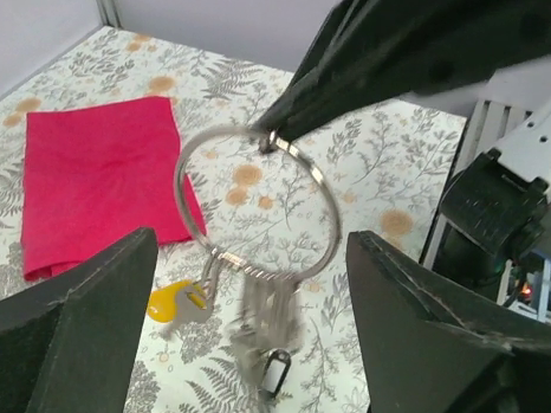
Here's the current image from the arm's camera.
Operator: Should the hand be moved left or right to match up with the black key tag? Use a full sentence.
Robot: In this image, the black key tag sits on the gripper's right.
